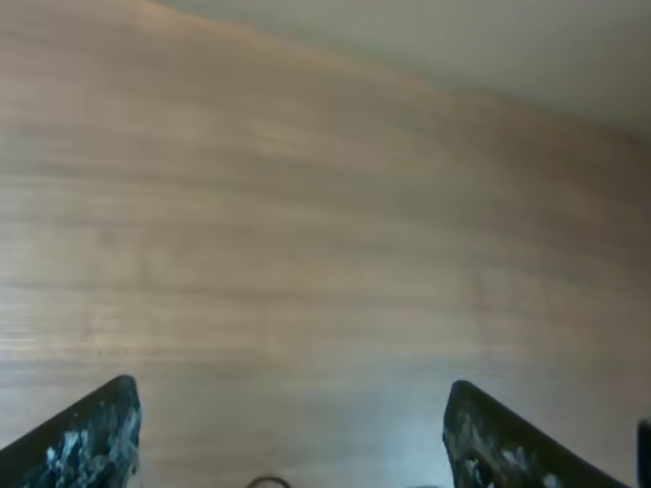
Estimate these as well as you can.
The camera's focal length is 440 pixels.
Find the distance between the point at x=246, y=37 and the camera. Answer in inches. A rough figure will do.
The camera is 20 inches from the point at x=246, y=37.

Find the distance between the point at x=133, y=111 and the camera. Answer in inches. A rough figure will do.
The camera is 15 inches from the point at x=133, y=111.

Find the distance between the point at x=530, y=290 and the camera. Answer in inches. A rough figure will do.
The camera is 20 inches from the point at x=530, y=290.

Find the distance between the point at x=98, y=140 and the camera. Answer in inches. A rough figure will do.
The camera is 14 inches from the point at x=98, y=140.

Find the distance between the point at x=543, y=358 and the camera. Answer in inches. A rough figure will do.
The camera is 19 inches from the point at x=543, y=358.

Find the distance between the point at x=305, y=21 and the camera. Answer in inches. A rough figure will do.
The camera is 21 inches from the point at x=305, y=21.

